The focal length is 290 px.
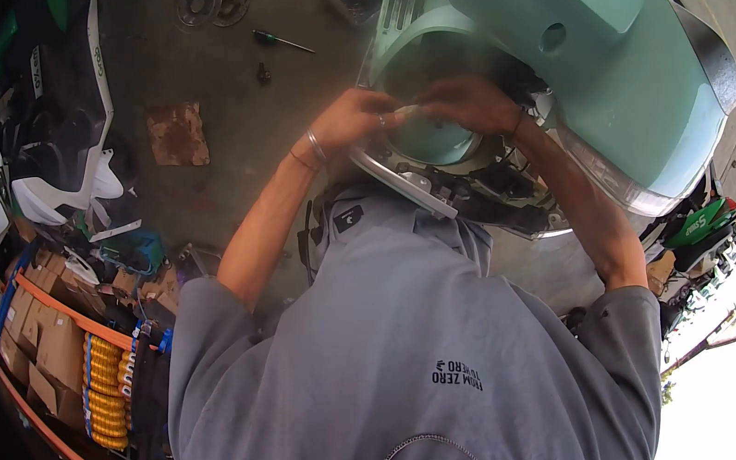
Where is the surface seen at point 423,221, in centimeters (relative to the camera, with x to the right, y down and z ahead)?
(8.6, -1.2, 43.5)

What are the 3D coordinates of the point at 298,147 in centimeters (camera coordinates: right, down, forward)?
(-8.6, -9.7, 32.6)

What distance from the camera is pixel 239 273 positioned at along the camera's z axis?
0.34 m

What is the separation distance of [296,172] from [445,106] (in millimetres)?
203

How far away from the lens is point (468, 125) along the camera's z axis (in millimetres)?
317

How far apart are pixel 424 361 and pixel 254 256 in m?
0.25

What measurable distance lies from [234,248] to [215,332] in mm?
133

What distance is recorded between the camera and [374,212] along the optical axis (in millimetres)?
421

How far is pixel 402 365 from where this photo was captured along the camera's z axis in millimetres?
192

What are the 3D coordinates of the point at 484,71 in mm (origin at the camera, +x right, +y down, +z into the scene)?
(142, -197, 293)

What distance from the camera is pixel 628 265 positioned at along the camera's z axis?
23.2 centimetres

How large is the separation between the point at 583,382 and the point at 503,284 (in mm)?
162

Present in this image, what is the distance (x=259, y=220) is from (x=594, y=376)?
406 millimetres

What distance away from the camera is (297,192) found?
1.149 feet

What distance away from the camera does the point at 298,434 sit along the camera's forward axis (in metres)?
0.15

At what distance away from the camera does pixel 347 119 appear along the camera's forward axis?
32.9 centimetres

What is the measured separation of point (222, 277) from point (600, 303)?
46.8 centimetres

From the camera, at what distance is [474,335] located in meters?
0.23
